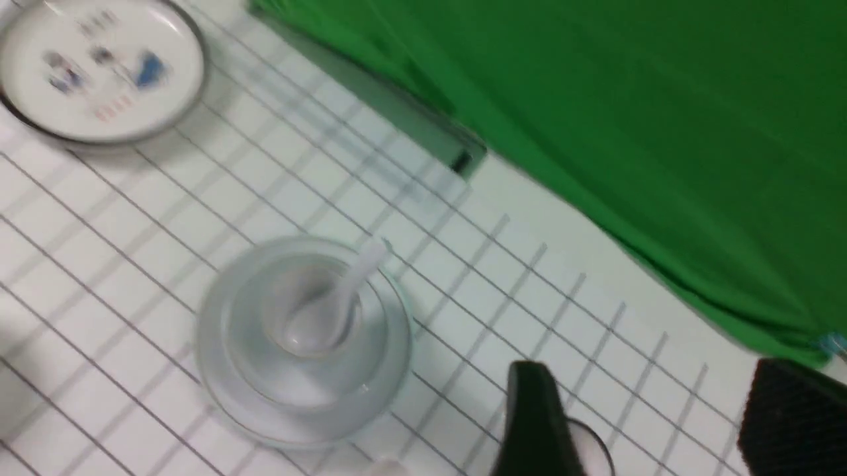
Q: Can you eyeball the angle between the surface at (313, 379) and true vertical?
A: around 69 degrees
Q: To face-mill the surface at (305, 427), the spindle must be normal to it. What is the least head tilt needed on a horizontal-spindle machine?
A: around 79 degrees
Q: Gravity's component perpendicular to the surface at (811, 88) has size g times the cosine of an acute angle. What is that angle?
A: around 88 degrees
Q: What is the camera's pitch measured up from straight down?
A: around 27 degrees
